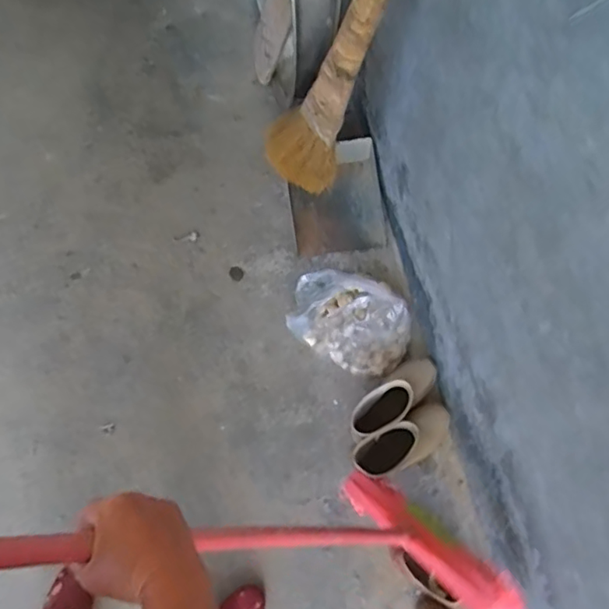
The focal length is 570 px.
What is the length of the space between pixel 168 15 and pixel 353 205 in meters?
0.842

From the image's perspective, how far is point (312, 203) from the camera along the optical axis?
1.361 meters

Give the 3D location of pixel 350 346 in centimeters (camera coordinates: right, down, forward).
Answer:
(9.7, 8.7, 119.5)

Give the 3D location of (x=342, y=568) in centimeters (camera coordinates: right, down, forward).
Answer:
(7.0, 48.8, 105.7)

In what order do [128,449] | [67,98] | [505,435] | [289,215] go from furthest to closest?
[67,98]
[289,215]
[128,449]
[505,435]

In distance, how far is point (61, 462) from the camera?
1.145 metres

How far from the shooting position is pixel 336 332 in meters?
1.187

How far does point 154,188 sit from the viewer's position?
1395 millimetres

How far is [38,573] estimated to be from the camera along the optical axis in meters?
1.101

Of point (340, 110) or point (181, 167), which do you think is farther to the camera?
point (181, 167)

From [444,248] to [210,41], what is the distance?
3.324ft

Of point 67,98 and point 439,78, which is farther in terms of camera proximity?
point 67,98

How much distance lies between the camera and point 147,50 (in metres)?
1.584

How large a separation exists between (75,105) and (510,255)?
1.230 metres

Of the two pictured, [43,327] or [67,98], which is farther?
[67,98]

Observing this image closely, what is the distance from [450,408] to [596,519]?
46.3 centimetres

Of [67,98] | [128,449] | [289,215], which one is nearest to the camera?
[128,449]

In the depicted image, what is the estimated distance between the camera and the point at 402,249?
128.9 cm

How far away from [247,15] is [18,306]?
1002 mm

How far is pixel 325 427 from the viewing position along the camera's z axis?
1157 millimetres

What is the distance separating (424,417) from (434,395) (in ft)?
0.270

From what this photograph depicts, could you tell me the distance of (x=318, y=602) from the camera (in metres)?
1.042

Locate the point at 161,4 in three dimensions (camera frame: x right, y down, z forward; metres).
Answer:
(-0.424, -0.890, 1.693)
